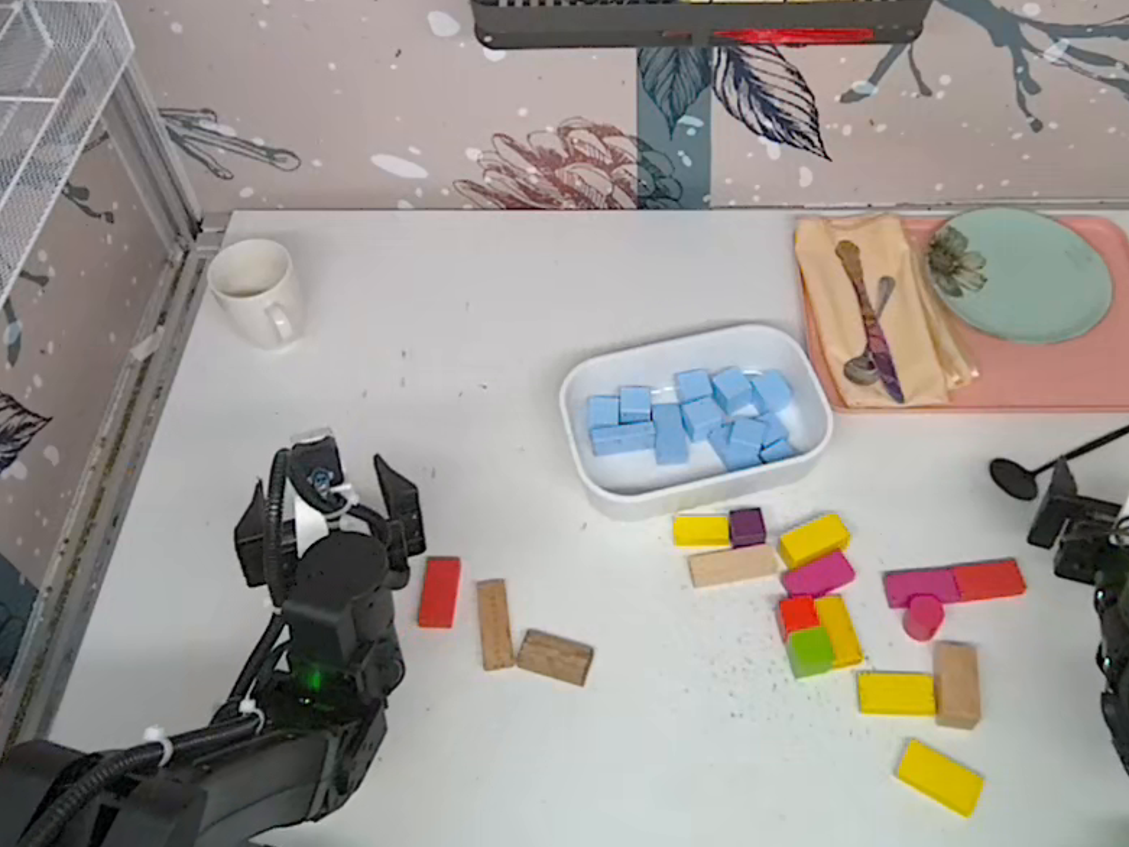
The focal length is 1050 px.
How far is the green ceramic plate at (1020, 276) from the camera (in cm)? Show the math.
True span ≈ 20.2 cm
Opposite edges: (927, 276), (1112, 276)
Apparent span = 1112 - 927 = 185 px
Distance from the camera = focal length · true span / apparent span = 1050 · 20.2 / 185 = 114.6 cm
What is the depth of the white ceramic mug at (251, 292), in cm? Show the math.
True span ≈ 11.0 cm
Opposite edges: (251, 237), (251, 346)
Apparent span = 346 - 237 = 109 px
Distance from the camera = focal length · true span / apparent span = 1050 · 11.0 / 109 = 106.0 cm
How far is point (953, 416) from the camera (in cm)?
105.4
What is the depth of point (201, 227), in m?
1.26
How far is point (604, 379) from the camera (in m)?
1.02
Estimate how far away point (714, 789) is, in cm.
82.8
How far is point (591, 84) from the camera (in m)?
1.14
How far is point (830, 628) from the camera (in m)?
0.90
